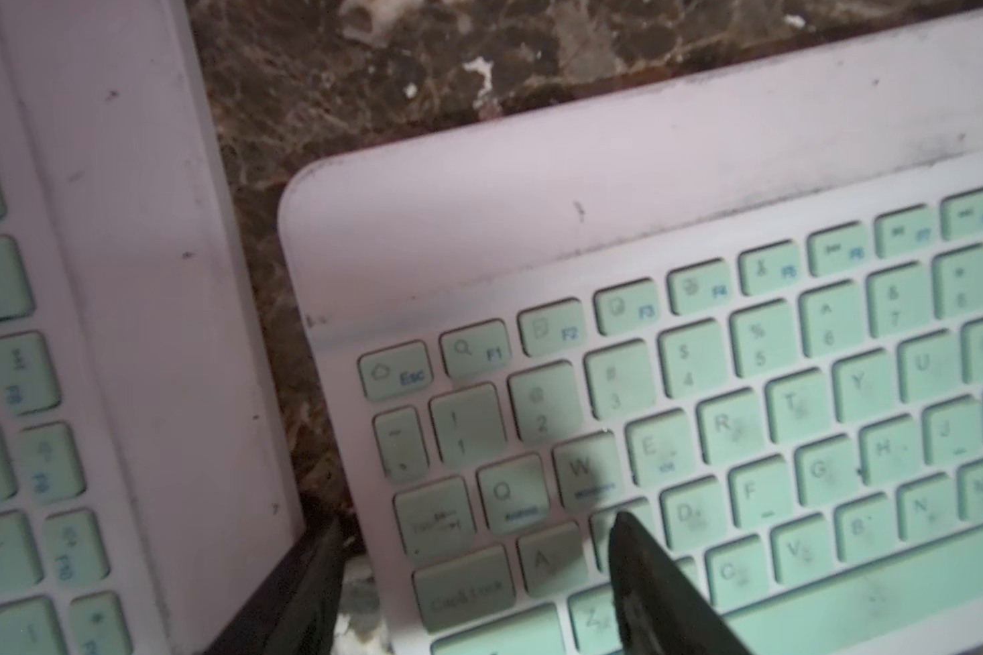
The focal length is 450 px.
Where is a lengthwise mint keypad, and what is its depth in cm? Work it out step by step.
Position in the image: (846, 395)
Opposite edges: (736, 251), (834, 649)
Size in pixels = sqrt((834 - 736)^2 + (649 - 251)^2) = 410 px
Real size: about 9.7 cm
Distance = focal length * real size / size in pixels = 450 * 9.7 / 410 = 10.6 cm
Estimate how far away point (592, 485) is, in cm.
10.0
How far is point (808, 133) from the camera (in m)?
0.10
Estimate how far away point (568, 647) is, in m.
0.10
